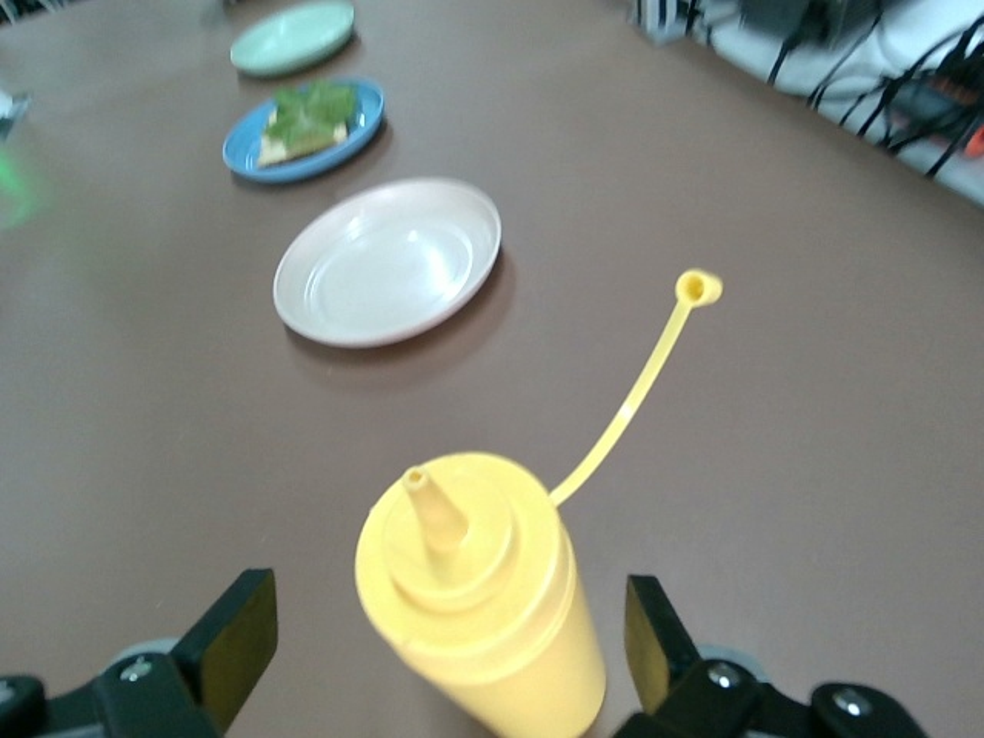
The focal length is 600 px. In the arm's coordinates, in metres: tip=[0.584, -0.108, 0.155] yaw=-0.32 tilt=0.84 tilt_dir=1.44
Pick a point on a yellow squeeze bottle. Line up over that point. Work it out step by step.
Yellow squeeze bottle: at (478, 591)
Spot straight below the gripper: (456, 588)
Offset right in the picture ~ 0.009 m
Offset up in the picture ~ -0.005 m
Picture right, in the arm's axes = (cos(yaw), sin(yaw)) = (cos(-0.32), sin(-0.32)) = (0.949, -0.315)
Picture up, in the arm's axes = (-sin(yaw), cos(yaw)) = (0.315, 0.949)
Move = offset right * picture right + offset up * picture up = 0.009 * (0.949, -0.315) + (-0.005) * (0.315, 0.949) = (0.007, -0.008) m
Target = tip + move = (0.584, -0.108) + (0.007, -0.008) = (0.591, -0.116) m
Length of the move = sqrt(0.007**2 + (-0.008)**2) = 0.011 m
Lined up already (within 0.02 m)? 0.011 < 0.02, so yes
